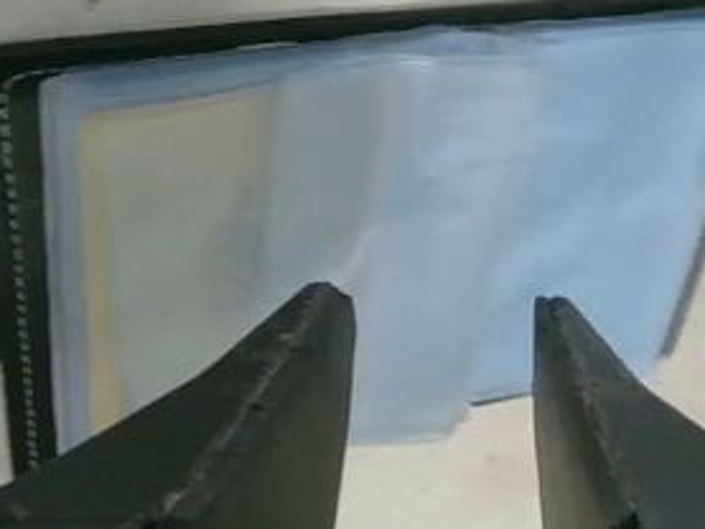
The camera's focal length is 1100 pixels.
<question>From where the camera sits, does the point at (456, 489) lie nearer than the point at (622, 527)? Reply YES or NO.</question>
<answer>NO</answer>
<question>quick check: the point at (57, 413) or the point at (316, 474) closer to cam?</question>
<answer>the point at (316, 474)</answer>
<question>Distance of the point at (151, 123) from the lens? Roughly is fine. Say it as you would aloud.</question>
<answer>eighteen centimetres</answer>
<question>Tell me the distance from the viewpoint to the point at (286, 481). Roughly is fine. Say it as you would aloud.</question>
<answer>eleven centimetres</answer>
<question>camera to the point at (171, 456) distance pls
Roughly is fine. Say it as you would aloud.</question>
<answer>nine centimetres</answer>
